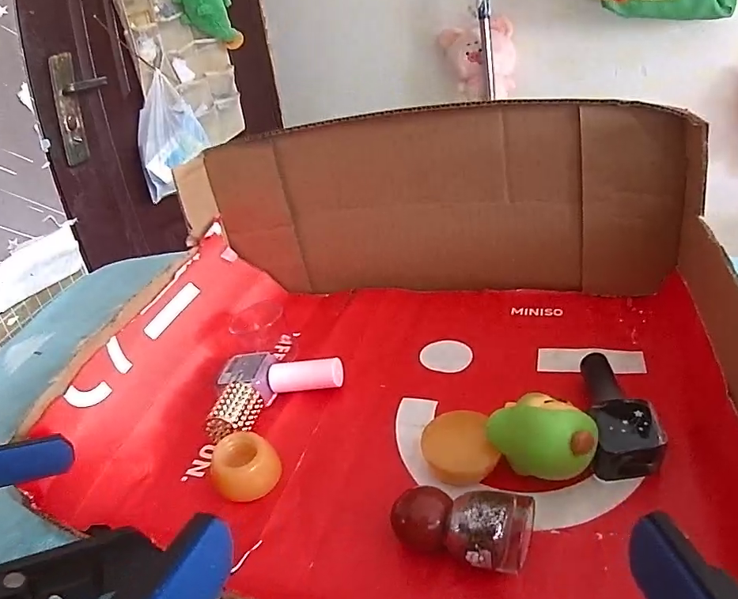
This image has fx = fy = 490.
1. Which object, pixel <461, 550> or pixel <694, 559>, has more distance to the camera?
pixel <461, 550>
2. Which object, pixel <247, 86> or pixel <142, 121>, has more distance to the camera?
pixel <247, 86>
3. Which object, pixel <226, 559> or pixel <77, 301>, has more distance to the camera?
pixel <77, 301>
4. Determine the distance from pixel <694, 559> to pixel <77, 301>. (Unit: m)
0.662 meters
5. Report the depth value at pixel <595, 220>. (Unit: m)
0.291 meters
